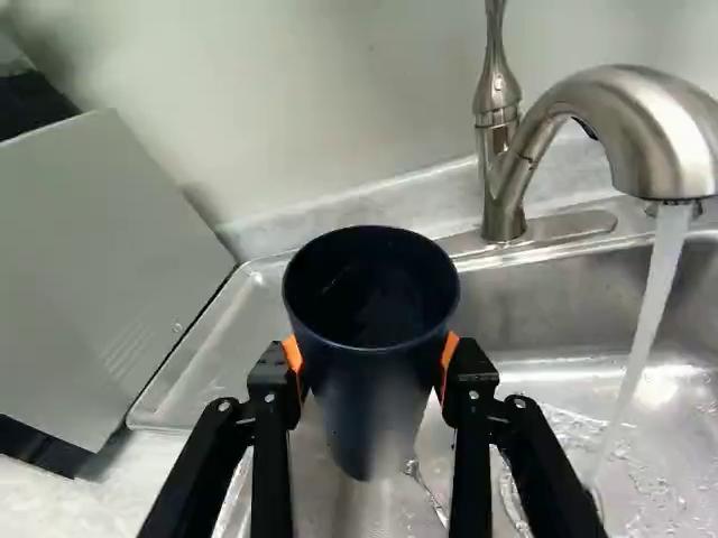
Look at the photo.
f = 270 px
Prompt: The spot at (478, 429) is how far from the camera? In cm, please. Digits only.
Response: 10.7

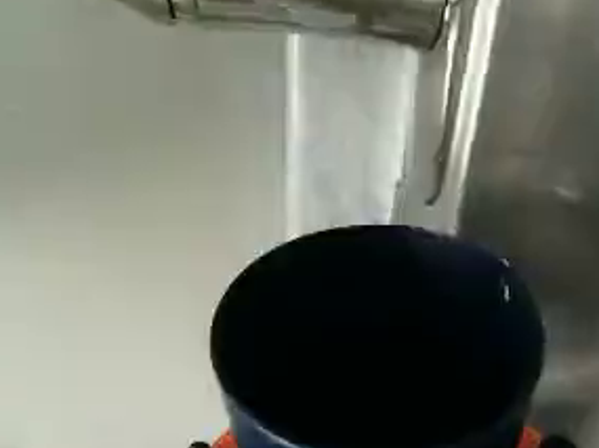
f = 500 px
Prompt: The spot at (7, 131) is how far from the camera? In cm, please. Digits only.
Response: 43.7

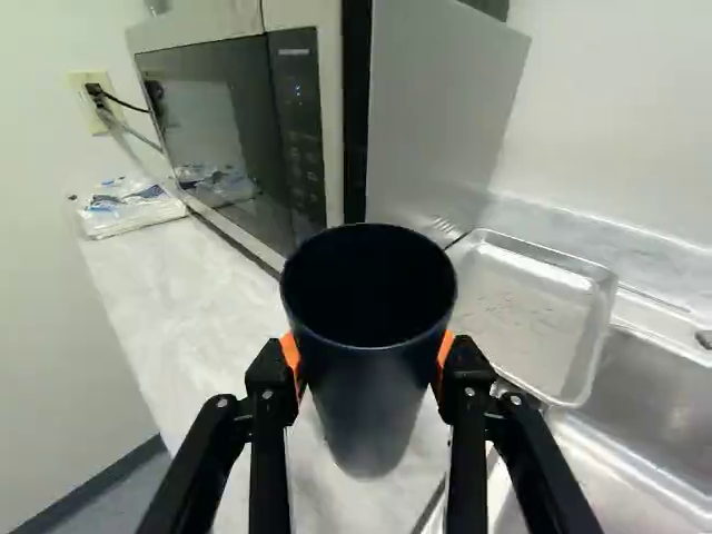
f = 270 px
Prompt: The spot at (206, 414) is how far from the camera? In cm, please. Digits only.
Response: 11.3

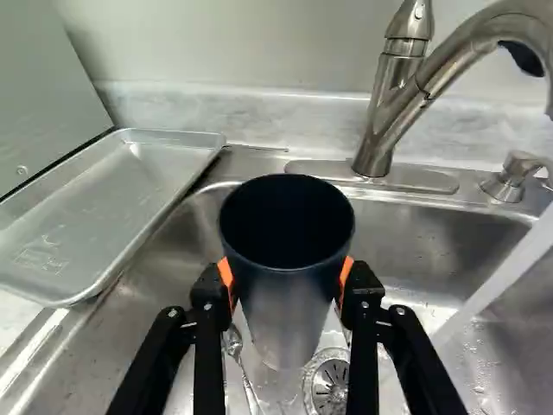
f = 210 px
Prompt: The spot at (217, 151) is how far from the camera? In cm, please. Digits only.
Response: 34.6

